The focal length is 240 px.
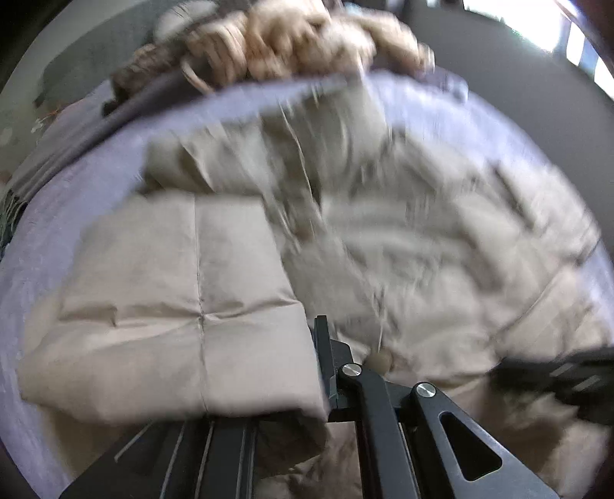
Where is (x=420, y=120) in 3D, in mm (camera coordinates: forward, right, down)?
(284, 171, -212)

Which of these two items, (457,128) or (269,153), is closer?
(269,153)

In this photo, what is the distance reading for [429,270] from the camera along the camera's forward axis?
0.152 meters

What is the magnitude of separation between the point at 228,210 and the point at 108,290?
0.317 ft

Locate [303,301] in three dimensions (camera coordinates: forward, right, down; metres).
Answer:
(0.143, -0.003, 0.025)

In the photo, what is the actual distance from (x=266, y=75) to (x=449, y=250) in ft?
1.549

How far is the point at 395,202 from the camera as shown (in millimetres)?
181

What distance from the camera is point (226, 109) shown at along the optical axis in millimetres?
314

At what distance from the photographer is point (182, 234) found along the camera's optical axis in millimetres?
133

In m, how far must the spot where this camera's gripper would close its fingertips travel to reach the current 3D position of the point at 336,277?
0.037

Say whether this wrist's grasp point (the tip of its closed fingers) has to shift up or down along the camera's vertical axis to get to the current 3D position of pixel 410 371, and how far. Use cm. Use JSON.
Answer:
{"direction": "down", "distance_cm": 2.7}

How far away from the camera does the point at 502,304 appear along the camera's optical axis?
0.129 metres

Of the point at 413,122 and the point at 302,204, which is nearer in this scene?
the point at 302,204

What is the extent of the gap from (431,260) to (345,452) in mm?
136

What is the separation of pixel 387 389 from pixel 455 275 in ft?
0.394

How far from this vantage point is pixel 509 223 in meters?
0.167

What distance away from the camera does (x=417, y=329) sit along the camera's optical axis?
129 mm

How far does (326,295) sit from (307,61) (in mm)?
481

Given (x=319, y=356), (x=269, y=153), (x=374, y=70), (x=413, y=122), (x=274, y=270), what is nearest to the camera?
(x=319, y=356)

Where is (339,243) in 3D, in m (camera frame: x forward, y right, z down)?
(0.164, 0.022, -0.012)

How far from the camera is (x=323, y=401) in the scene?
6.4cm

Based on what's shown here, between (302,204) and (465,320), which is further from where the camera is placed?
(302,204)

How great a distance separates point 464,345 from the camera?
11.8 cm

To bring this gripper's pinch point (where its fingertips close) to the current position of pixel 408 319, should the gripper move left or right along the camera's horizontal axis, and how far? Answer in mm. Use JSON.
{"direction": "right", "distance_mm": 62}

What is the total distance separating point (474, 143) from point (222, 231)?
0.370 m

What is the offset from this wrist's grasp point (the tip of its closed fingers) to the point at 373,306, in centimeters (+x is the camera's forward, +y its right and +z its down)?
(1.0, 4.1, -0.7)

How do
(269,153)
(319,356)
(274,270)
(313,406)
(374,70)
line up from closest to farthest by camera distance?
(313,406)
(319,356)
(274,270)
(269,153)
(374,70)
